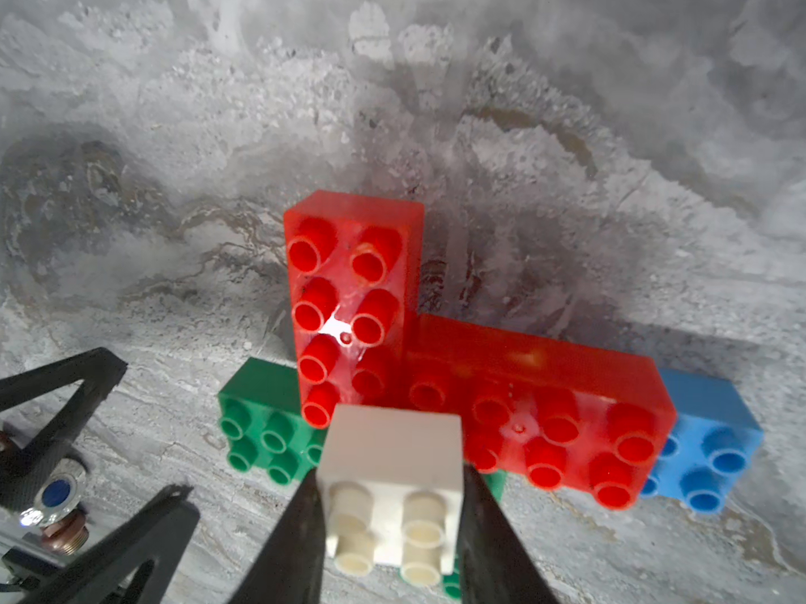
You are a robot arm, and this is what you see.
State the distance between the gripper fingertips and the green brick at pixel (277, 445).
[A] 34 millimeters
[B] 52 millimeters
B
